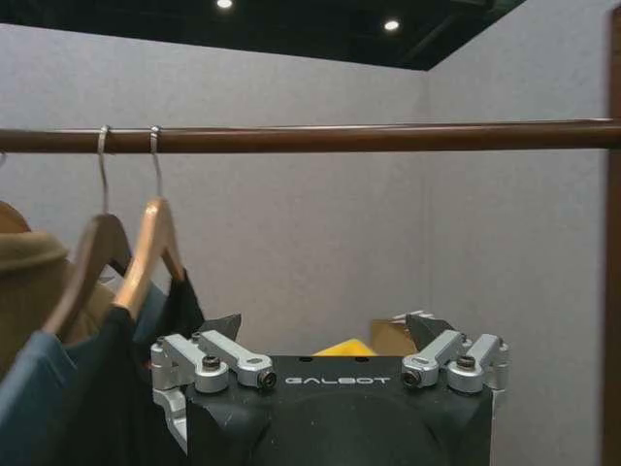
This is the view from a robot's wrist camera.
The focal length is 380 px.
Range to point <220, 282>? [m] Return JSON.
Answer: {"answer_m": 1.070}
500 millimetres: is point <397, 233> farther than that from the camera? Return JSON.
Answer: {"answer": true}
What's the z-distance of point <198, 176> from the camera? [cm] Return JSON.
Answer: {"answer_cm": 104.2}
